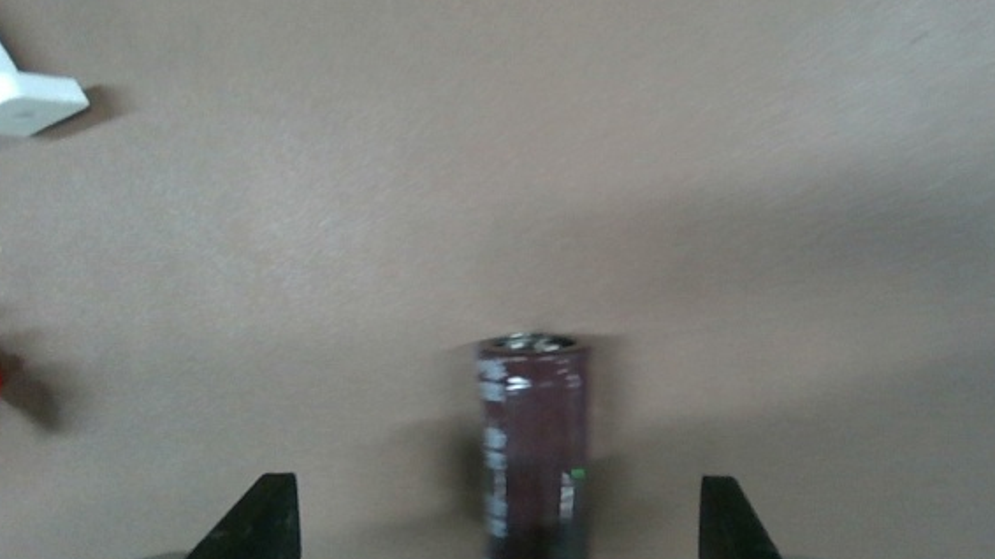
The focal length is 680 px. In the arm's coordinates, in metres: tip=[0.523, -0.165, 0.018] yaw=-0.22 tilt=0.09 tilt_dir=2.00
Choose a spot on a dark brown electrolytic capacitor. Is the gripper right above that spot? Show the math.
Dark brown electrolytic capacitor: at (537, 468)
Spot straight below the gripper: (498, 513)
Error right in the image ≈ 0.010 m
Error up in the image ≈ 0.011 m
Image right, in the arm's axes = (cos(yaw), sin(yaw)) = (cos(-0.22), sin(-0.22)) = (0.976, -0.218)
Image up, in the arm's axes = (-sin(yaw), cos(yaw)) = (0.218, 0.976)
Move = error right × image right + error up × image up = 0.010 × (0.976, -0.218) + 0.011 × (0.218, 0.976) = (0.012, 0.009) m
New position = tip + move = (0.523, -0.165) + (0.012, 0.009) = (0.535, -0.156) m
Length of the move = √(0.012² + 0.009²) = 0.015 m
Lined up (within 0.02 m)? 0.015 < 0.02, so yes
